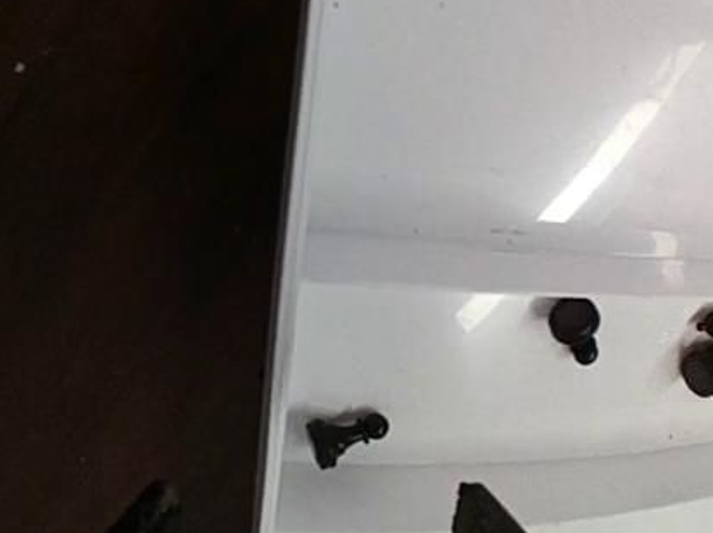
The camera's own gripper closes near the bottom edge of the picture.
<question>How far are the fingers' ends from the pawn @ column 328, row 437? Give it in centimeters. Return JSON.</question>
<answer>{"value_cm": 7.3}</answer>
<question>What vertical jog, in the tool frame, puts the fingertips in line with the white partitioned tray @ column 575, row 78? Give it in centimeters. Return JSON. Positive means up.</question>
<answer>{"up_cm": 6.1}</answer>
<question>is the gripper right of the white partitioned tray @ column 575, row 78
Return JSON.</question>
<answer>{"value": false}</answer>
<question>From this vantage point, how far off is the white partitioned tray @ column 575, row 78? Give it in centimeters. Return JSON.</question>
<answer>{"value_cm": 14.3}</answer>
